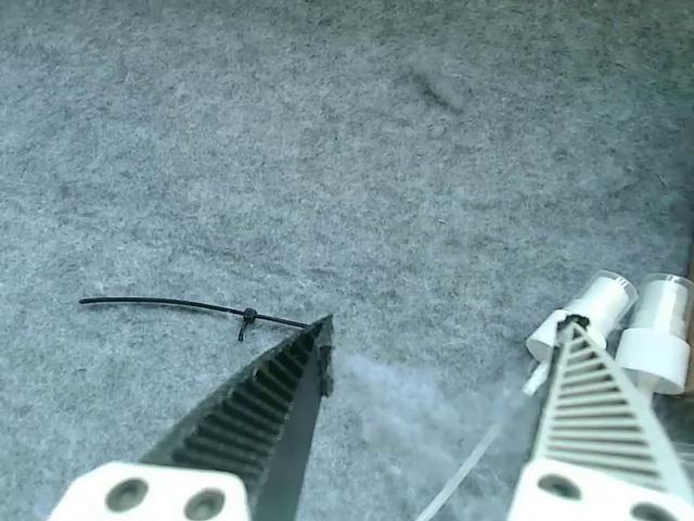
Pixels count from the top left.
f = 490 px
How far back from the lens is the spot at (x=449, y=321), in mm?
around 200 millimetres
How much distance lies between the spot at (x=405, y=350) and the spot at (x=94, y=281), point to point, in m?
around 0.14 metres
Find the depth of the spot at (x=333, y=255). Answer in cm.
around 21 centimetres
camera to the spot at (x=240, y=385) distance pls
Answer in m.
around 0.10 metres
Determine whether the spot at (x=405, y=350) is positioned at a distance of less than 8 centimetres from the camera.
no
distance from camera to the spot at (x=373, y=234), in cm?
around 22 centimetres
